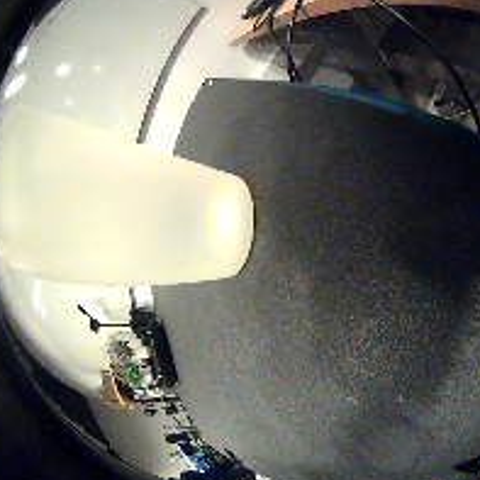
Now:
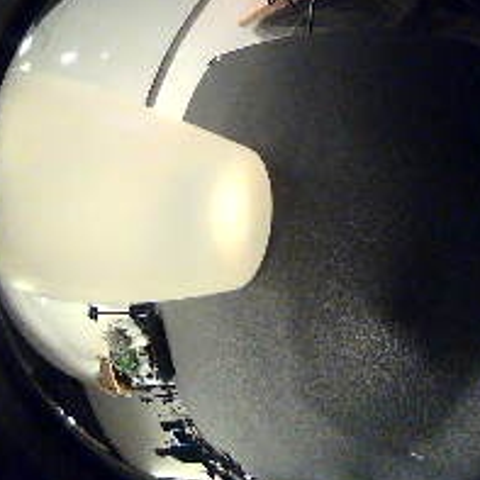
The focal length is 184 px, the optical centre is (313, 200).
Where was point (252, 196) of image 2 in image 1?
[234, 211]
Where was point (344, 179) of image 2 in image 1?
[294, 197]
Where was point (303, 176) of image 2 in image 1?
[270, 196]
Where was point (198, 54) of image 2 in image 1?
[190, 73]
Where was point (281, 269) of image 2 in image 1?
[257, 263]
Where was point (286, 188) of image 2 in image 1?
[260, 204]
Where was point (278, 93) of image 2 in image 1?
[256, 128]
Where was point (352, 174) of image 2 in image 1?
[298, 194]
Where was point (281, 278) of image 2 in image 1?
[258, 271]
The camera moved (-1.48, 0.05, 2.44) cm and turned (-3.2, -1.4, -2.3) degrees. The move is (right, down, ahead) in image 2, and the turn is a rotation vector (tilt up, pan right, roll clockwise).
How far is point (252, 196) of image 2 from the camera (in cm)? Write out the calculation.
In image 1: (234, 211)
Lens distortion: small
Corrected for the turn = (234, 211) rotated by (3.2, 1.4, 2.3) degrees = (239, 198)
Parallax in x = 239 - 252 = -13 px
Pixels from centre = 239 - 313 = -74 px
Depth = (focal length * move right - pixels from centre * move ahead) / parallax = (184 * (-1.48) - (-74) * 2.44) / (-13) = (-272.32 - (-180.56)) / (-13) = -91.76 / (-13) = 7.1 cm
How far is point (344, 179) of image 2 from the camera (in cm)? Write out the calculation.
In image 1: (294, 197)
Lens distortion: small
Corrected for the turn = (294, 197) rotated by (3.2, 1.4, 2.3) degrees = (299, 186)
Parallax in x = 299 - 344 = -45 px
Pixels from centre = 299 - 313 = -14 px
Depth = (focal length * move right - pixels from centre * move ahead) / parallax = (184 * (-1.48) - (-14) * 2.44) / (-45) = (-272.32 - (-34.16)) / (-45) = -238.16 / (-45) = 5.3 cm
